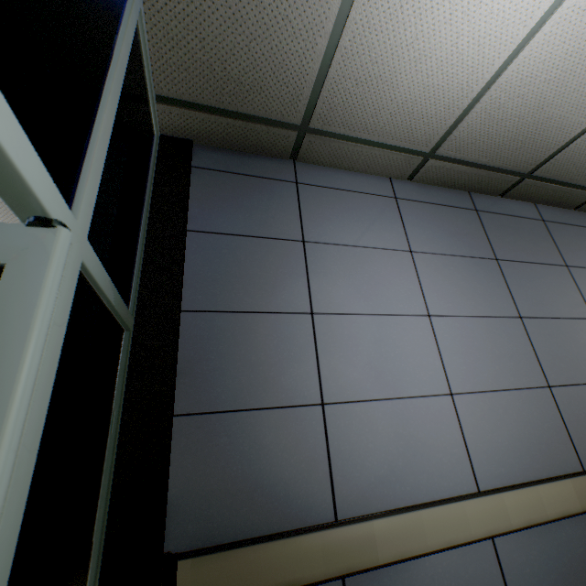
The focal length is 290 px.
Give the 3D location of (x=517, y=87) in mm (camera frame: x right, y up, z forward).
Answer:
(1364, 1247, 1777)

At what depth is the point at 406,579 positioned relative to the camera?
128cm

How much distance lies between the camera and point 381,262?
1.98 meters

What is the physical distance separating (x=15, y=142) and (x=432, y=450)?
76.0 inches

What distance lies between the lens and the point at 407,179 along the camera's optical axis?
2424 mm

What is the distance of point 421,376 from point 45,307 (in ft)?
5.72

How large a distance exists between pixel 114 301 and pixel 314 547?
4.06 ft

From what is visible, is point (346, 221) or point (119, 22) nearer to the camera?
point (119, 22)

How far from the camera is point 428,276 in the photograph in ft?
6.74

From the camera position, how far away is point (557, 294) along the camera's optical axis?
7.80 ft

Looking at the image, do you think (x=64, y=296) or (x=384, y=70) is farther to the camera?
(x=384, y=70)

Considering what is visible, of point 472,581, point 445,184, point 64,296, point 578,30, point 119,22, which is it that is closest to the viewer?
point 64,296

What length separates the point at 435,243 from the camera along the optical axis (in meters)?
2.21

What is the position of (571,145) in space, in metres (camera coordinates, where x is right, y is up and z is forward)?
(2.11, 1.12, 2.22)

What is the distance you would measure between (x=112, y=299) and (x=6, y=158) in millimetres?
621

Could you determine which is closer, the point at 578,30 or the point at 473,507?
the point at 473,507

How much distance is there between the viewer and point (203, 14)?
134 centimetres

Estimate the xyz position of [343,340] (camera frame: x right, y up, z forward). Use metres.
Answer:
(0.29, -0.27, 1.66)

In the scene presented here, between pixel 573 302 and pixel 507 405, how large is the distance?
4.24 feet

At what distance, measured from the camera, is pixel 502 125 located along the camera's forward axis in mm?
2016

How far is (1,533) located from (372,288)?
1.75 m

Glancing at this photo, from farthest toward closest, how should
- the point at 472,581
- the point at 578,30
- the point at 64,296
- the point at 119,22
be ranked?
the point at 578,30 > the point at 472,581 > the point at 119,22 > the point at 64,296

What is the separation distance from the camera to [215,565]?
3.53 ft
